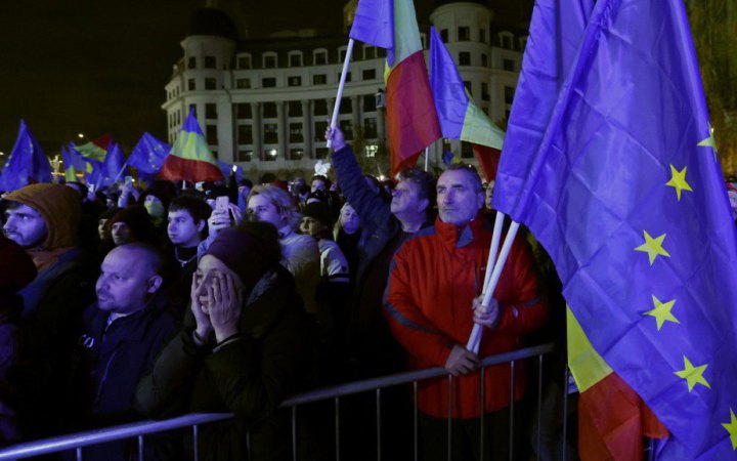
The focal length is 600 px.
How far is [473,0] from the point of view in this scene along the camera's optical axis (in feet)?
231

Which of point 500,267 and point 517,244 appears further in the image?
point 517,244

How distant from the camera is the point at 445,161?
12.6 metres

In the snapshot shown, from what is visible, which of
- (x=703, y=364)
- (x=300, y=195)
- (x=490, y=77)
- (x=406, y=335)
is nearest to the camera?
(x=703, y=364)

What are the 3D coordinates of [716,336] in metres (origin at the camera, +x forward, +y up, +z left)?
(2.28, -0.40, -1.31)

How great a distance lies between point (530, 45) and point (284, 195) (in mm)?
2317

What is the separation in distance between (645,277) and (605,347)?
1.02 feet

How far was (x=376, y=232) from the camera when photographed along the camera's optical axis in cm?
450

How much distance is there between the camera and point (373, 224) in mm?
4594

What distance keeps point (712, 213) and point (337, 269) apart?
2899mm

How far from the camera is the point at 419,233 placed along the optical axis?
11.7ft

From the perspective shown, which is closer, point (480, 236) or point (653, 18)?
point (653, 18)

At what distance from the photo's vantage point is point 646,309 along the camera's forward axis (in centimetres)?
229

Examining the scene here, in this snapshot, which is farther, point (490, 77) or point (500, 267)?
point (490, 77)

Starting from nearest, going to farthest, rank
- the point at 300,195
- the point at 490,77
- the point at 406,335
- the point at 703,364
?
1. the point at 703,364
2. the point at 406,335
3. the point at 300,195
4. the point at 490,77

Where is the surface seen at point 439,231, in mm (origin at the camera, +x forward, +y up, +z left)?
(3346, -3, -393)

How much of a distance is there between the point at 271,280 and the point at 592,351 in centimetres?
138

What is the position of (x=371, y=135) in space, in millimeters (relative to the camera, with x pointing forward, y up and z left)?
(79312, 12415, -336)

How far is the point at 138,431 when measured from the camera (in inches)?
88.4

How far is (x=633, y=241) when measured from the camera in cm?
231

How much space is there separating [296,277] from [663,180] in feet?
8.08

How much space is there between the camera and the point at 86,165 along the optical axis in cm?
1734

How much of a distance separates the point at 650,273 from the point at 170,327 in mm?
2034
